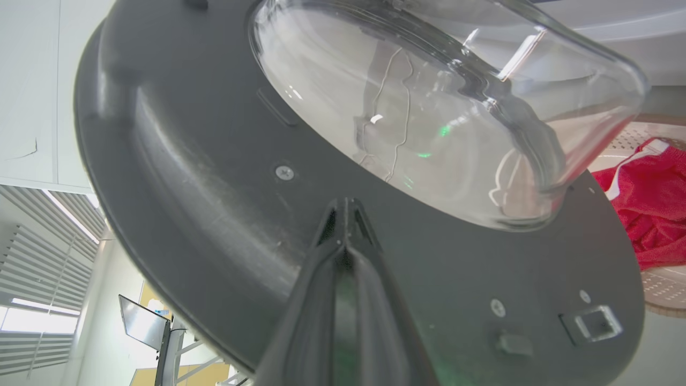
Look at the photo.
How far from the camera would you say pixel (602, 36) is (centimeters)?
About 30.4 centimeters.
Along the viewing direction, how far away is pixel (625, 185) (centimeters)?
About 37.2 centimeters.
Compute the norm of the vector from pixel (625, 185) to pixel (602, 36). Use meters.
About 0.219 meters.
